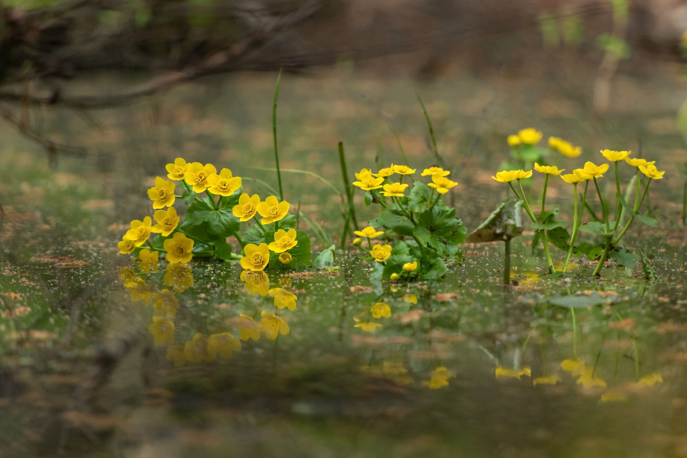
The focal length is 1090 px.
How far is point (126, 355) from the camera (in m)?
0.98
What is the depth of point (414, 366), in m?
0.96
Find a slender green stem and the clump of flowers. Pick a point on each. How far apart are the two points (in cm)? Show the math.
Slender green stem: pixel (275, 134), depth ≈ 123.5 cm
Clump of flowers: pixel (214, 222), depth ≈ 120.9 cm
Offset across the image ≈ 11.9 cm
Depth offset = 123.5 - 120.9 = 2.6 cm
Total distance = √(offset across the image² + depth offset²) = √(11.9² + 2.6²) = 12.2 cm
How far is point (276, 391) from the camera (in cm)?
92.5
